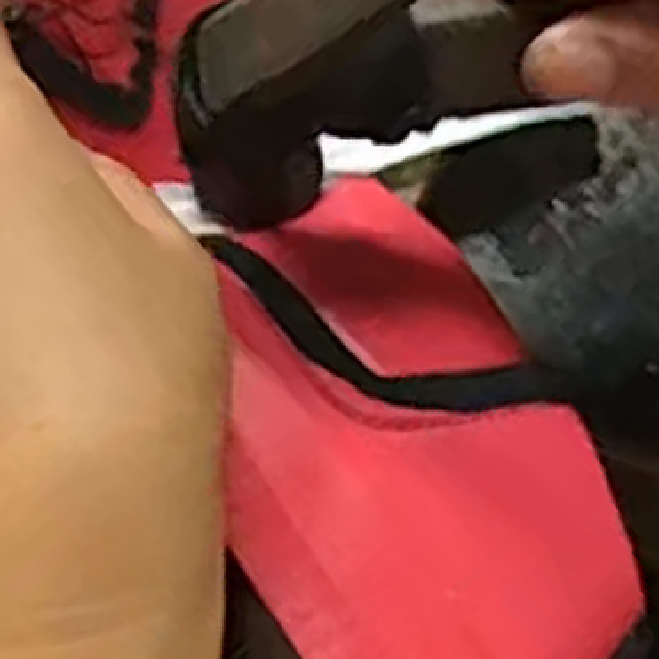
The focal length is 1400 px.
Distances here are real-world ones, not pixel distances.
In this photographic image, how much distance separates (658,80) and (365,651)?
0.115 metres

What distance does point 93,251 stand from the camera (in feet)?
0.738

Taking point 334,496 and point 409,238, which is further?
point 409,238

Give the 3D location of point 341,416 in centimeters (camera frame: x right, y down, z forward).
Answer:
(0.2, 1.7, 26.8)

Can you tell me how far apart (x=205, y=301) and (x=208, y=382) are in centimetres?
1.8

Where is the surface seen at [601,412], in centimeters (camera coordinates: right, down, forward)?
(6.2, 1.9, 32.4)

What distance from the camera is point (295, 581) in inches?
9.92

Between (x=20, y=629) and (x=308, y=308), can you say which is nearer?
(x=20, y=629)

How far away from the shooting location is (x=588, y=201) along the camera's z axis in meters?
0.342

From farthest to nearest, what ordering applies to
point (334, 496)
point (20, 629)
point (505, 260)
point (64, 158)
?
point (505, 260)
point (334, 496)
point (64, 158)
point (20, 629)

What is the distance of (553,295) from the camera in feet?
1.093

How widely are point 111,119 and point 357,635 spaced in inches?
5.01

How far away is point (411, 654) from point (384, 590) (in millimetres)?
12

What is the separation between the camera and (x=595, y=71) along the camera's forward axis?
0.839 ft

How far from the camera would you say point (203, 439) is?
222 mm

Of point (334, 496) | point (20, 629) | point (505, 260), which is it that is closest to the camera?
point (20, 629)

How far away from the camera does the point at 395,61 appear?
10.14 inches

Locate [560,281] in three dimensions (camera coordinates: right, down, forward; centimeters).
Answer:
(5.5, -1.2, 33.4)

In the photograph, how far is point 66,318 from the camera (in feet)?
0.719

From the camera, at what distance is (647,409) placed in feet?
1.060

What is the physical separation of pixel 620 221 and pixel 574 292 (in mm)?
22

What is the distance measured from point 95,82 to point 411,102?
0.080 m

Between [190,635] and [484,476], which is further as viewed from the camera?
[484,476]
